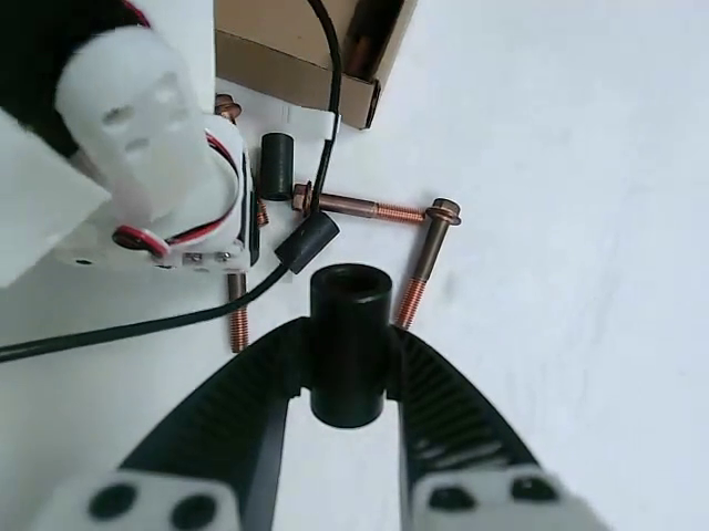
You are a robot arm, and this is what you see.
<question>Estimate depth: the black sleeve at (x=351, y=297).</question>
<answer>11.5 centimeters</answer>
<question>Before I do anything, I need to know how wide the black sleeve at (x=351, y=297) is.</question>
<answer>2.1 centimeters</answer>
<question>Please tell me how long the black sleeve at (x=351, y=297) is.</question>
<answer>4.2 centimeters</answer>
